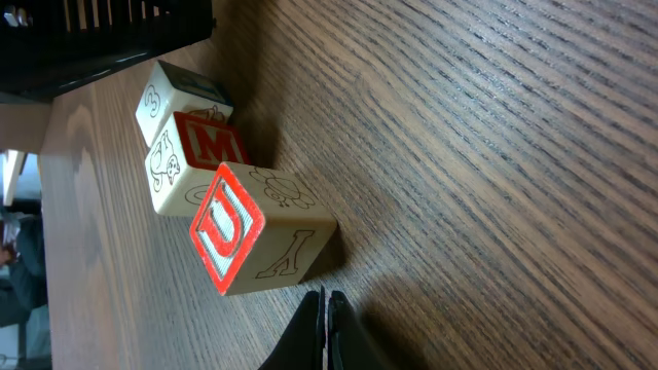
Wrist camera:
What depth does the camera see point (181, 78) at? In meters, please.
0.143 m.

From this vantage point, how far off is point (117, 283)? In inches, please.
9.2 in.

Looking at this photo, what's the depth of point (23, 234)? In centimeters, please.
172.7 cm.

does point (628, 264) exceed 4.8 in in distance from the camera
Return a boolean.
False

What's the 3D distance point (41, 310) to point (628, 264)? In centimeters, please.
265.3 cm.

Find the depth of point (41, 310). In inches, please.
76.4 in.

